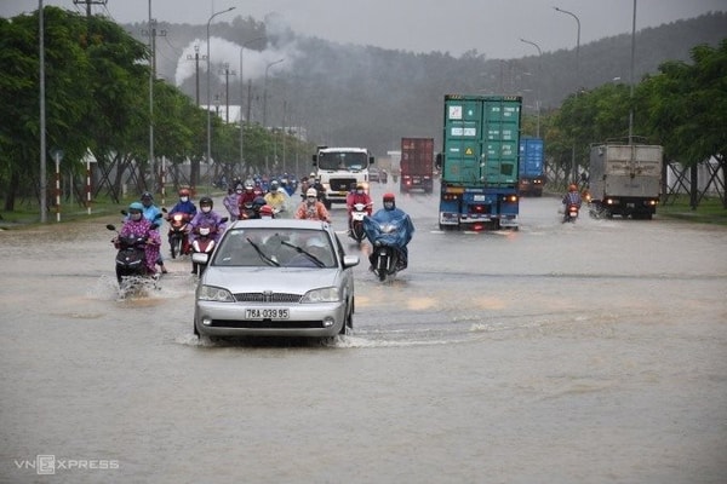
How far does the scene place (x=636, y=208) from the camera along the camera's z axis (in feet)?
173

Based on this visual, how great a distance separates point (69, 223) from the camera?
44.3 meters

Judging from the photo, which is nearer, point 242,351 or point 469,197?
point 242,351

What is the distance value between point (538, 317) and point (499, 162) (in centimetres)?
2511

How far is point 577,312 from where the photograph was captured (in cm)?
1802

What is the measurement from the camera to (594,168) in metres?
57.2

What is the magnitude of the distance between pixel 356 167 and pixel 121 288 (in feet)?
132

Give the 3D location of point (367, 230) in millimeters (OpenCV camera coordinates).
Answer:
(76, -205, 23656)

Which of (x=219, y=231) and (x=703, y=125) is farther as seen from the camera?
(x=703, y=125)

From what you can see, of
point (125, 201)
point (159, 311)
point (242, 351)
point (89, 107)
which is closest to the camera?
point (242, 351)

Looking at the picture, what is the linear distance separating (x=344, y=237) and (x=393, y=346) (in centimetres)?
2218

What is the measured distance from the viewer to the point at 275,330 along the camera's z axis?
13.9 m

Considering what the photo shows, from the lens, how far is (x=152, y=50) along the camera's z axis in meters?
65.4

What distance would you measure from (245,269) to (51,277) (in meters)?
9.19

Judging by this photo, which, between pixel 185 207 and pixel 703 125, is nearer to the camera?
pixel 185 207

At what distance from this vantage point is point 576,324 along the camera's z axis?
1659cm

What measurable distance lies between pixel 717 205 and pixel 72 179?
3350cm

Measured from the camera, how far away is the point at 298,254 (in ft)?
51.0

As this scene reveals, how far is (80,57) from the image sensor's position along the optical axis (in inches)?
1924

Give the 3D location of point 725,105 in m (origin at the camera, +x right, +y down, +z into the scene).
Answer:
(14.40, -5.43, 52.91)

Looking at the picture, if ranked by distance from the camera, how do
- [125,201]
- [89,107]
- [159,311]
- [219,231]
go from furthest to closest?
[125,201] → [89,107] → [219,231] → [159,311]

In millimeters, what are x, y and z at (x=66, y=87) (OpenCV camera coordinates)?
(-10886, -5654, 48625)

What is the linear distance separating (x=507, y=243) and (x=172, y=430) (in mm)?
25885
